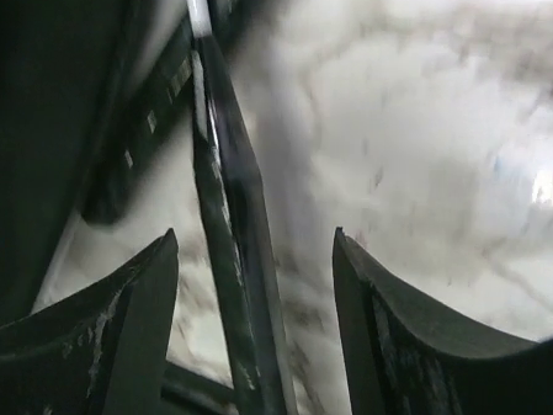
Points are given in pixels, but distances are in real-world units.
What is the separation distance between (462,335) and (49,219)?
188mm

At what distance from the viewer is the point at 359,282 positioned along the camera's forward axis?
10.6 centimetres

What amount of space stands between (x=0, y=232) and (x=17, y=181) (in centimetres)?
2.6

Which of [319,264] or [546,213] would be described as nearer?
[546,213]

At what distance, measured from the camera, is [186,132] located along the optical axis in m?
0.224

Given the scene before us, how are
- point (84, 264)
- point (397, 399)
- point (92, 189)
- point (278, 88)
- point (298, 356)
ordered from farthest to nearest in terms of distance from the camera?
point (84, 264) > point (298, 356) > point (92, 189) > point (278, 88) > point (397, 399)

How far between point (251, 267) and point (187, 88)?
7.6 centimetres

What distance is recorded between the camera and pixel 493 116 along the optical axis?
0.174 metres

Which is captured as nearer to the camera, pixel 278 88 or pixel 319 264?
pixel 278 88

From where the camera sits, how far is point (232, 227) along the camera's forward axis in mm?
189

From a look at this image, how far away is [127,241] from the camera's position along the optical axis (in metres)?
0.264

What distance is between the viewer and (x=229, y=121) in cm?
18.0

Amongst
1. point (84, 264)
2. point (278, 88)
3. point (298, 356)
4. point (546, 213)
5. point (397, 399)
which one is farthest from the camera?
point (84, 264)

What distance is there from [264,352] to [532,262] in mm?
113

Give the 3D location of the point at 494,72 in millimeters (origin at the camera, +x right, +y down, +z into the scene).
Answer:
(77, -48, 168)

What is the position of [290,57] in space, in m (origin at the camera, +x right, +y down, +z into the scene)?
(0.005, -0.061, 0.194)

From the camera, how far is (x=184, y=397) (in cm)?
29.1

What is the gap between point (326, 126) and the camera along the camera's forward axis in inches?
7.81

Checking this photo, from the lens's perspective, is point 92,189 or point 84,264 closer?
point 92,189

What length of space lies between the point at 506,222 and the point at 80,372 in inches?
6.43

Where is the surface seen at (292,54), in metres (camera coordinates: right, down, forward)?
(0.006, -0.062, 0.193)

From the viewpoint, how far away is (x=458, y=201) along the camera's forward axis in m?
0.190
